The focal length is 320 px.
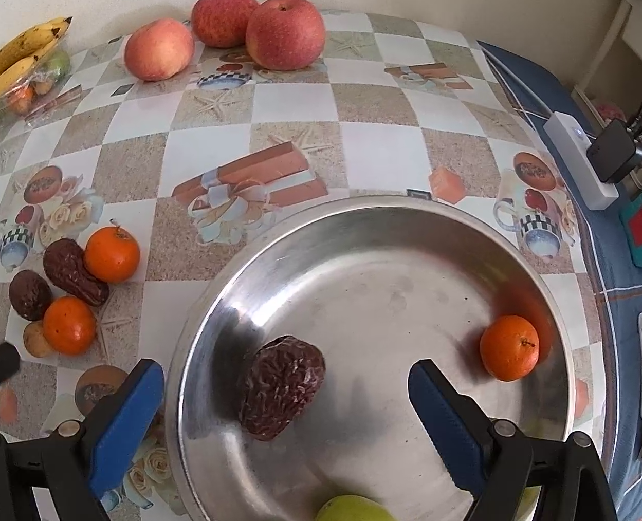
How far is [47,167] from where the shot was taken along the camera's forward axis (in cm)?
19.3

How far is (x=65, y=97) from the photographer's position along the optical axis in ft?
0.785

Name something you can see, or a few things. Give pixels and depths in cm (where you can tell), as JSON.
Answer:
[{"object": "wrinkled brown date", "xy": [282, 387], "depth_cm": 12.7}, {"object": "steel bowl", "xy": [362, 211], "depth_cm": 16.3}, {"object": "small tan fruit", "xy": [36, 339], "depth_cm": 12.6}, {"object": "black adapter", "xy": [618, 151]}]

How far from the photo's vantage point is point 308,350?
135 mm

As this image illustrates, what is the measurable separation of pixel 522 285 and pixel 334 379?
0.125m

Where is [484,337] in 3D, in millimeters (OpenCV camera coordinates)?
(94, 42, 160)

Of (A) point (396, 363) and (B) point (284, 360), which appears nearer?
(B) point (284, 360)

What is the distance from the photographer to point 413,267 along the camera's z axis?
0.182 metres

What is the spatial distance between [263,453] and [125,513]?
0.098 m

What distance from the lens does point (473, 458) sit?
64 mm

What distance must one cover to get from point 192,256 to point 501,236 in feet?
0.606

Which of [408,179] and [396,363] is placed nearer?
[396,363]

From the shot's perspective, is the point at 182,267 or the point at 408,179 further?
the point at 408,179

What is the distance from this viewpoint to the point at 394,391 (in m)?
0.158

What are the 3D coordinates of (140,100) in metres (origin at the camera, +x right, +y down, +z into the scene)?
(-0.158, -0.148, 0.224)

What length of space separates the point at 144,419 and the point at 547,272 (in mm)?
259

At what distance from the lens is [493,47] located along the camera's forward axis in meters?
0.337

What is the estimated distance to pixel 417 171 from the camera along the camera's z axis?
208 mm
